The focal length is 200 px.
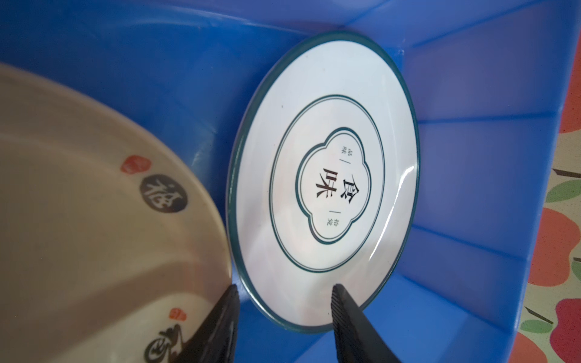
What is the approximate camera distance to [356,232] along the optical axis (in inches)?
6.43

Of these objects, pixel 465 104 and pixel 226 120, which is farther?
pixel 465 104

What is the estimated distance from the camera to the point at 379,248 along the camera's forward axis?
176 mm

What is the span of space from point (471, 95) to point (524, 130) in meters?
0.038

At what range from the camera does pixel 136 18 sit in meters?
0.076

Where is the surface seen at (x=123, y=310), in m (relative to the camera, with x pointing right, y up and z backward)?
(-0.065, -0.050, -0.082)

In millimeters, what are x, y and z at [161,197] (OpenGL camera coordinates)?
(-48, -7, -79)

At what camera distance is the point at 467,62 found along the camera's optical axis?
0.481 ft

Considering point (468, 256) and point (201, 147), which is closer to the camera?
point (201, 147)

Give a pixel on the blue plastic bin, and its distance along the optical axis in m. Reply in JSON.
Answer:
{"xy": [471, 188], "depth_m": 0.161}

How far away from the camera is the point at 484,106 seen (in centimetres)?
14.5

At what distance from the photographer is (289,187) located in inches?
4.75

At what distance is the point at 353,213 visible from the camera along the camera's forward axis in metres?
0.158

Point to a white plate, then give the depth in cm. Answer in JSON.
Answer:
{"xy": [324, 188], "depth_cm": 13.7}

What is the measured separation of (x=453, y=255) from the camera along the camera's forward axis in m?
0.180

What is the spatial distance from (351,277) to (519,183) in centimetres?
13.1

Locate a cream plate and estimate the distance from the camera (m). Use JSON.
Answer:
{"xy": [94, 220], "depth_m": 0.073}

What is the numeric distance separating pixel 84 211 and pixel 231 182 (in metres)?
0.050

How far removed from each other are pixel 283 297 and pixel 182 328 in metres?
0.053
